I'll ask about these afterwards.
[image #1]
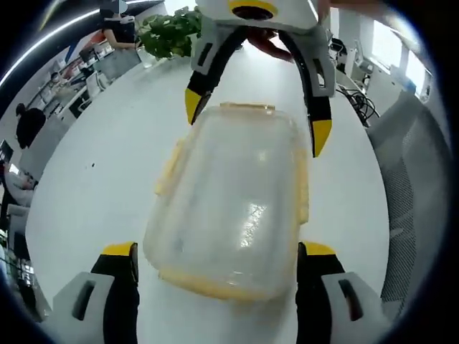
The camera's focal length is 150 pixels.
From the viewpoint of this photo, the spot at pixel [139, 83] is 20 inches away.
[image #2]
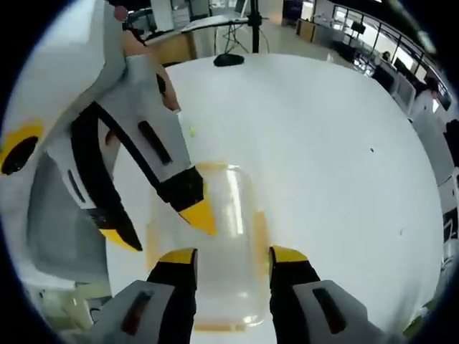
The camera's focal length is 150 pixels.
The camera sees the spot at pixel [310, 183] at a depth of 9 inches.
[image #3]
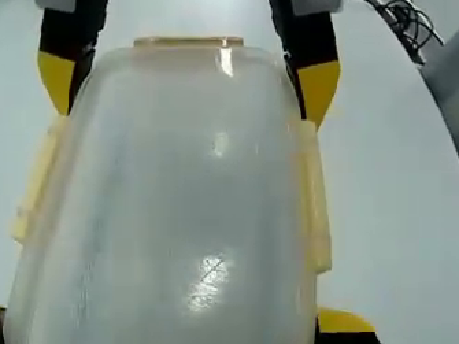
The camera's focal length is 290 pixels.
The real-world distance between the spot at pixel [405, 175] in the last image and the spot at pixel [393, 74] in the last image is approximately 5 inches.
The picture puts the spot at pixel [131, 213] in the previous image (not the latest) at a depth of 8 inches.
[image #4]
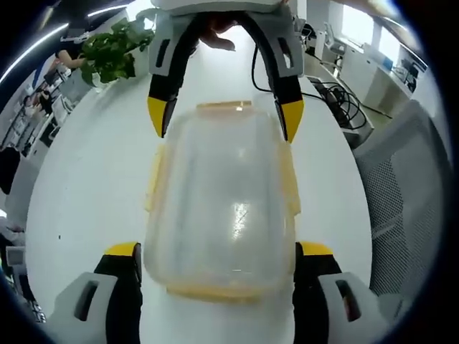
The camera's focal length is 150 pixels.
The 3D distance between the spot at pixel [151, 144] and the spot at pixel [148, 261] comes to 7 inches.
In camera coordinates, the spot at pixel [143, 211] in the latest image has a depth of 7 inches.
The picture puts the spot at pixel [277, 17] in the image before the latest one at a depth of 4 inches.
